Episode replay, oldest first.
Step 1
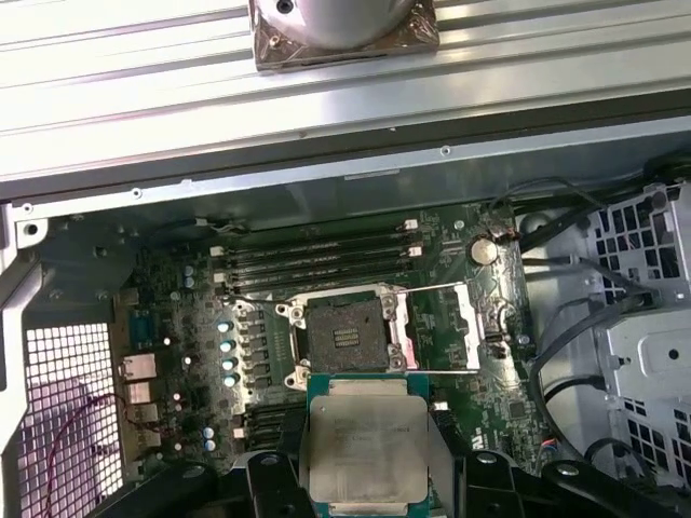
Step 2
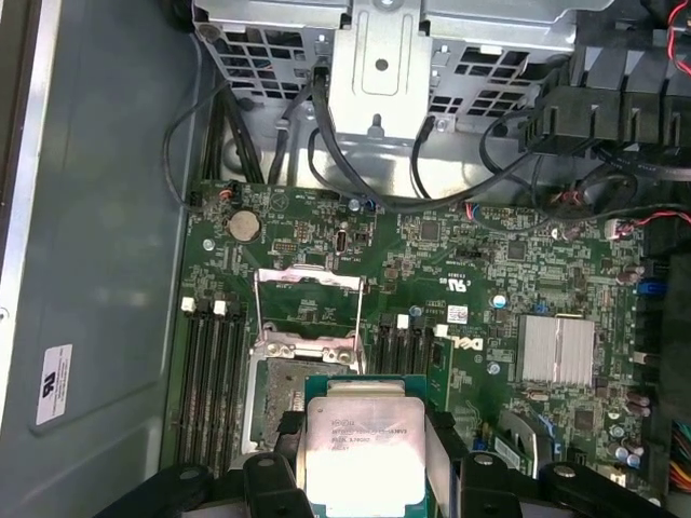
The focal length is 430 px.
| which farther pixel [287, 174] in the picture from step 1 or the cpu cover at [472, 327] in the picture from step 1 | the cpu cover at [472, 327] in the picture from step 1 |
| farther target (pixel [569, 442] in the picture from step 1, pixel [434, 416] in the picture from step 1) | pixel [569, 442] in the picture from step 1 |
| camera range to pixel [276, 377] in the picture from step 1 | 328 millimetres |
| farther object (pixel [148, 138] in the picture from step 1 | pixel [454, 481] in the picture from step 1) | pixel [148, 138] in the picture from step 1 |
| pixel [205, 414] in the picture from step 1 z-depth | 326 millimetres |
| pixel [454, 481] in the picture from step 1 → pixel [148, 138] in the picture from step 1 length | 360 millimetres |
